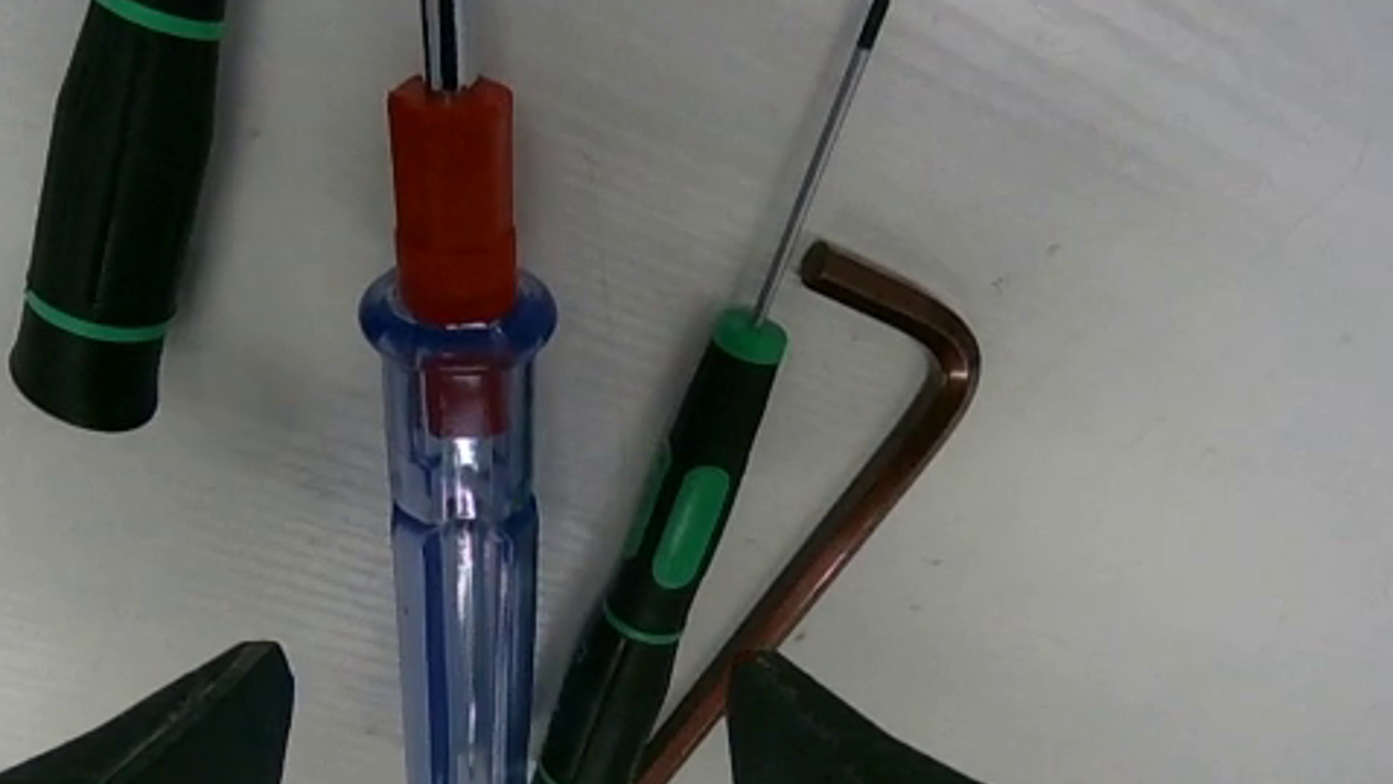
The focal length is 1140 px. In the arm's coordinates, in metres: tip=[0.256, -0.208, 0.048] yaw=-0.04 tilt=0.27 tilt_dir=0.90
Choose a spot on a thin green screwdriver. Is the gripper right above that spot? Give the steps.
Thin green screwdriver: pixel (648, 607)
Where the gripper would land: (493, 600)
Offset right in the image ≈ 0.024 m
Offset up in the image ≈ -0.009 m
Image right, in the arm's axes = (cos(yaw), sin(yaw)) = (cos(-0.04), sin(-0.04)) = (0.999, -0.040)
Image up, in the arm's axes = (-sin(yaw), cos(yaw)) = (0.040, 0.999)
Move = offset right · image right + offset up · image up = 0.024 · (0.999, -0.040) + (-0.009) · (0.040, 0.999) = (0.024, -0.010) m
Target = tip + move = (0.256, -0.208) + (0.024, -0.010) = (0.280, -0.218) m
Length of the move = √(0.024² + (-0.010)²) = 0.026 m
Lined up (within 0.02 m)? 0.026 ≥ 0.02, so no
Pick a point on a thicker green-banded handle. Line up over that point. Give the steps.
Thicker green-banded handle: pixel (141, 118)
Where the gripper would land: (493, 600)
Offset right in the image ≈ -0.035 m
Offset up in the image ≈ 0.067 m
Image right, in the arm's axes = (cos(yaw), sin(yaw)) = (cos(-0.04), sin(-0.04)) = (0.999, -0.040)
Image up, in the arm's axes = (-sin(yaw), cos(yaw)) = (0.040, 0.999)
Move = offset right · image right + offset up · image up = -0.035 · (0.999, -0.040) + 0.067 · (0.040, 0.999) = (-0.032, 0.068) m
Target = tip + move = (0.256, -0.208) + (-0.032, 0.068) = (0.224, -0.140) m
Length of the move = √((-0.032)² + 0.068²) = 0.075 m
Lined up before moving (within 0.02 m)? 0.075 ≥ 0.02, so no
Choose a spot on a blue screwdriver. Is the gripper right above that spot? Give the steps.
Blue screwdriver: pixel (450, 549)
Where the gripper would land: (493, 600)
Offset right in the image ≈ -0.005 m
Offset up in the image ≈ 0.010 m
Image right, in the arm's axes = (cos(yaw), sin(yaw)) = (cos(-0.04), sin(-0.04)) = (0.999, -0.040)
Image up, in the arm's axes = (-sin(yaw), cos(yaw)) = (0.040, 0.999)
Move = offset right · image right + offset up · image up = -0.005 · (0.999, -0.040) + 0.010 · (0.040, 0.999) = (-0.005, 0.010) m
Target = tip + move = (0.256, -0.208) + (-0.005, 0.010) = (0.251, -0.198) m
Length of the move = √((-0.005)² + 0.010²) = 0.011 m
Lined up (within 0.02 m)? 0.011 < 0.02, so yes
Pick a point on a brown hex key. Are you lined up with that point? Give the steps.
Brown hex key: pixel (832, 546)
Where the gripper would land: (493, 600)
Offset right in the image ≈ 0.055 m
Offset up in the image ≈ -0.007 m (measured parallel to the ground, though from here the point appears above the landing spot)
Image right, in the arm's axes = (cos(yaw), sin(yaw)) = (cos(-0.04), sin(-0.04)) = (0.999, -0.040)
Image up, in the arm's axes = (-sin(yaw), cos(yaw)) = (0.040, 0.999)
Move = offset right · image right + offset up · image up = 0.055 · (0.999, -0.040) + (-0.007) · (0.040, 0.999) = (0.055, -0.009) m
Target = tip + move = (0.256, -0.208) + (0.055, -0.009) = (0.311, -0.217) m
Length of the move = √(0.055² + (-0.009)²) = 0.056 m
Lined up (within 0.02 m)? 0.056 ≥ 0.02, so no
